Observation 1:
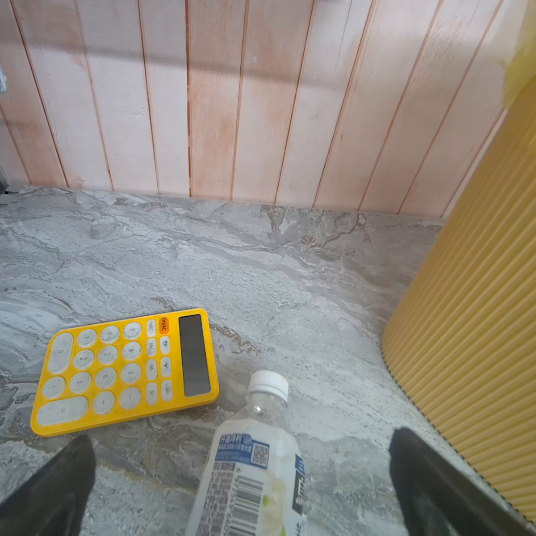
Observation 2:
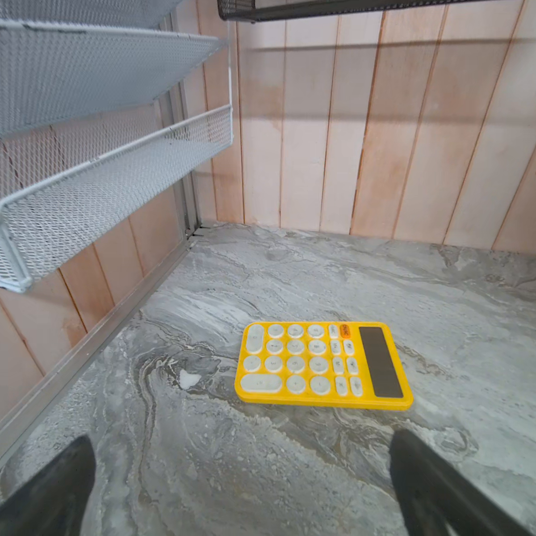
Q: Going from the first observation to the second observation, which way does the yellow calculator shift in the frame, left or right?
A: right
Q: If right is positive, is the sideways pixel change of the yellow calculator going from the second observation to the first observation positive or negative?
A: negative
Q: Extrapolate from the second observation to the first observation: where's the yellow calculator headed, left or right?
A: left
